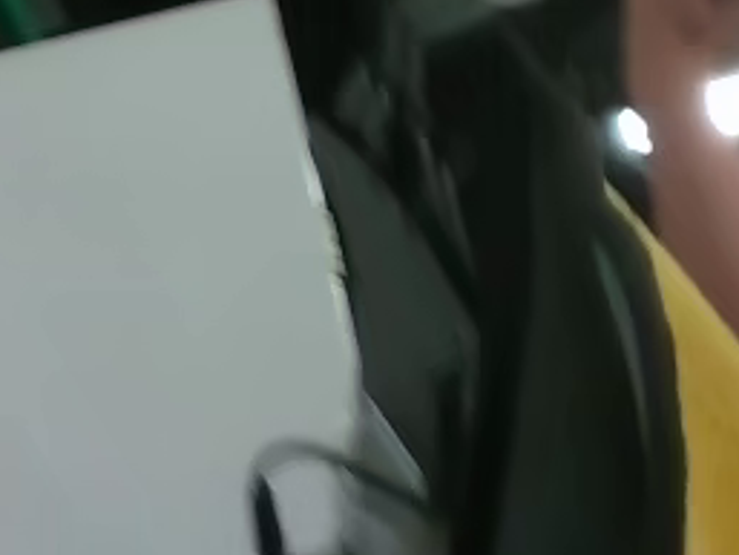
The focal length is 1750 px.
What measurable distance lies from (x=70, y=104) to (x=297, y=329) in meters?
0.217

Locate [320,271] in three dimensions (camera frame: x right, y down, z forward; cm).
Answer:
(-2.8, -0.3, 100.9)

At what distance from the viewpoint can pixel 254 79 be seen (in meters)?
1.074

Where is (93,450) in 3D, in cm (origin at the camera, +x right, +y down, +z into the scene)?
(-15.4, 9.7, 97.2)

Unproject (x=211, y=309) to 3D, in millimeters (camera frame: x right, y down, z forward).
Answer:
(-91, 18, 1006)

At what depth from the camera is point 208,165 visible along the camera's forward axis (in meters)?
1.050

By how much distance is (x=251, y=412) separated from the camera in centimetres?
97.5

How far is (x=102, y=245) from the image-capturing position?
1.032 m

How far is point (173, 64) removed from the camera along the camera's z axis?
108.5 centimetres

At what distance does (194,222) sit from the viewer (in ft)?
3.390

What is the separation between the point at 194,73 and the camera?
1.081 meters

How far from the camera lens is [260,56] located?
3.545 ft

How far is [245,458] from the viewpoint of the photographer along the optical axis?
962 mm
